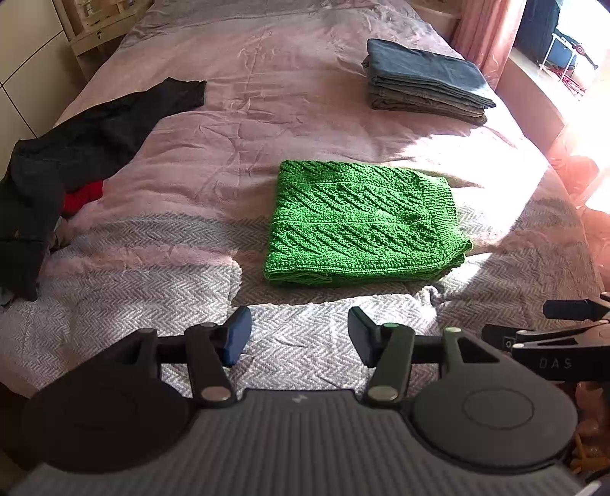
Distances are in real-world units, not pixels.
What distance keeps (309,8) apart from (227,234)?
3.766ft

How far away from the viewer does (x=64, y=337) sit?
0.313 metres

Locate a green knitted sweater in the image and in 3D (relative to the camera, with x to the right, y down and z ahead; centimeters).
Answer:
(362, 225), at (8.4, -2.1, 37.2)

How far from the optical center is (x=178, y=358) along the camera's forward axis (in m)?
0.083

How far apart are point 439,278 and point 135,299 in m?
0.426

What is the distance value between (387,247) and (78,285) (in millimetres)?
488

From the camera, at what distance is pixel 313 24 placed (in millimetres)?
844

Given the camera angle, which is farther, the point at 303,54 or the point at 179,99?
the point at 303,54

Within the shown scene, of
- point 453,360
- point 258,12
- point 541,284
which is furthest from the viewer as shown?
point 258,12

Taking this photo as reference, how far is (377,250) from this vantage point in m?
0.358

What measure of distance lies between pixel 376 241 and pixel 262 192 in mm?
206

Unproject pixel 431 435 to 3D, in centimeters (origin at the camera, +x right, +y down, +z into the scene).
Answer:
(2.7, 3.9, 4.3)

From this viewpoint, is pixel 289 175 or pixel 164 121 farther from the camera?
pixel 164 121

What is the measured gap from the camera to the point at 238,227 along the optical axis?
17.00 inches

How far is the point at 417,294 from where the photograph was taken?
0.362 meters

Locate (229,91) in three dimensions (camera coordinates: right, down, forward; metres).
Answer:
(-0.175, -0.373, 0.621)

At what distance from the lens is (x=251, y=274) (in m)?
0.379

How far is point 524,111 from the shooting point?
1.026m
